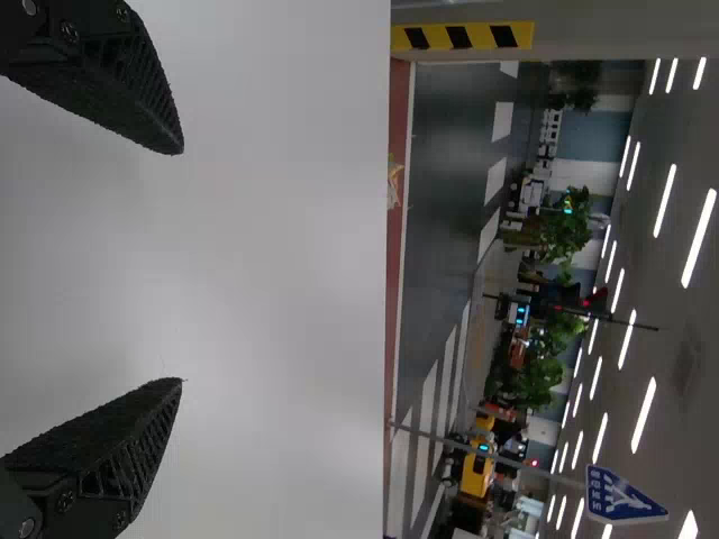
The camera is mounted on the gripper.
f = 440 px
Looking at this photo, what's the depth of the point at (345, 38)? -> 1.3 feet
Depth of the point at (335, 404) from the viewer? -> 1.7 feet
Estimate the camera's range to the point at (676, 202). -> 20.5 feet
